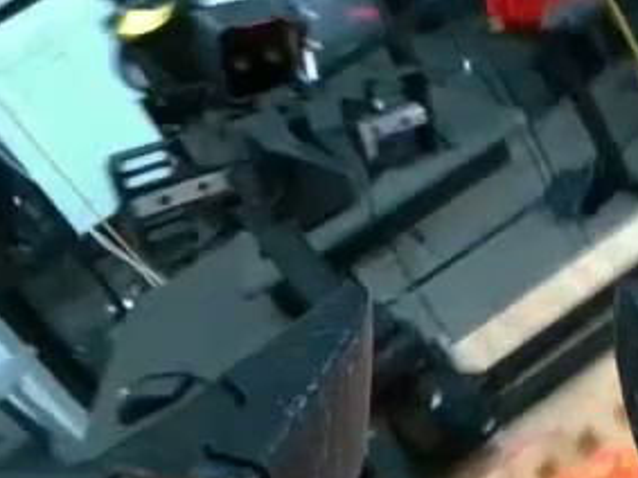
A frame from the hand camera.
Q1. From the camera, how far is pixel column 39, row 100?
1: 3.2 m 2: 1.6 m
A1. 1: 3.2 m

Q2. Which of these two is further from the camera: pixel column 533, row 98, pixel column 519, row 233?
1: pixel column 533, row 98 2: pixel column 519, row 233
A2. 1: pixel column 533, row 98

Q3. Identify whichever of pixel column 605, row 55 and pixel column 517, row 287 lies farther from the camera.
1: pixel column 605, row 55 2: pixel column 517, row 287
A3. 1: pixel column 605, row 55

